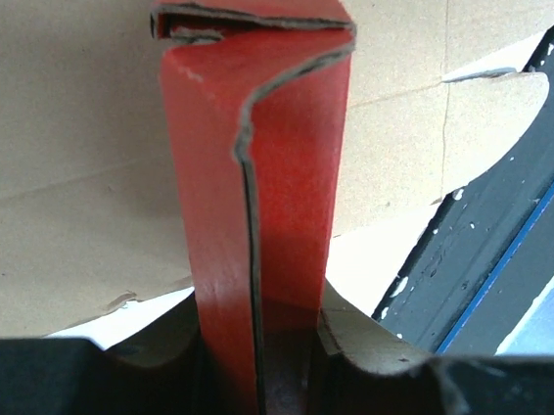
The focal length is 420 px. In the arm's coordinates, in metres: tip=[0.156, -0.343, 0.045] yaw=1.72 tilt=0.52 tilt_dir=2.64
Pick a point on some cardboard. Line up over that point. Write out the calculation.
Cardboard: at (13, 219)
Spot straight below the gripper: (240, 228)
Gap right in the picture ≈ -0.081 m
Gap up in the picture ≈ 0.017 m
Picture right, in the arm's axes = (cos(yaw), sin(yaw)) = (cos(1.72), sin(1.72)) = (-0.149, 0.989)
Picture up, in the arm's axes = (-sin(yaw), cos(yaw)) = (-0.989, -0.149)
Move = gap right * picture right + gap up * picture up = -0.081 * (-0.149, 0.989) + 0.017 * (-0.989, -0.149) = (-0.005, -0.083) m
New position = tip + move = (0.156, -0.343) + (-0.005, -0.083) = (0.151, -0.426) m
Distance to move = sqrt((-0.005)^2 + (-0.083)^2) = 0.083 m
Lined up before the move (within 0.02 m)? 0.083 >= 0.02, so no
